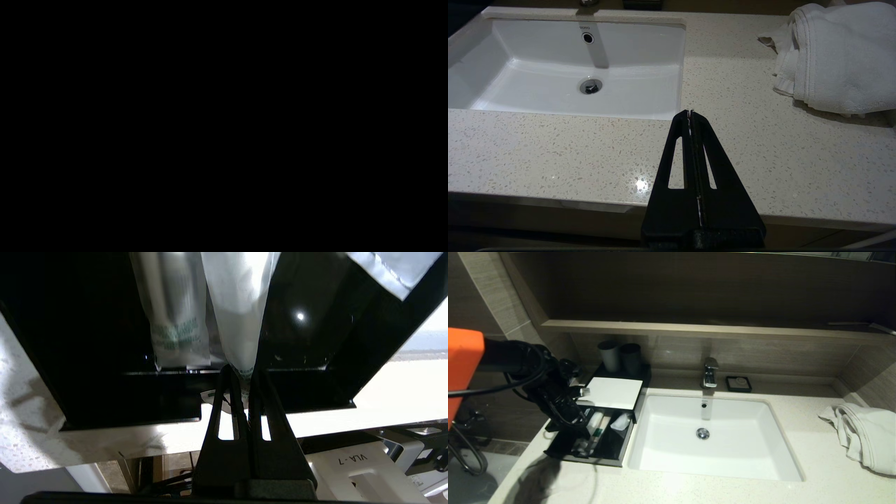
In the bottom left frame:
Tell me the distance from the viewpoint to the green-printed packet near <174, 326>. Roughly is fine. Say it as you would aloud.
Five inches.
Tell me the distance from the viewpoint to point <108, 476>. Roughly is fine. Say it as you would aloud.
Twenty-nine inches.
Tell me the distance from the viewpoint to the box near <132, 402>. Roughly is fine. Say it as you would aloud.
Six inches.
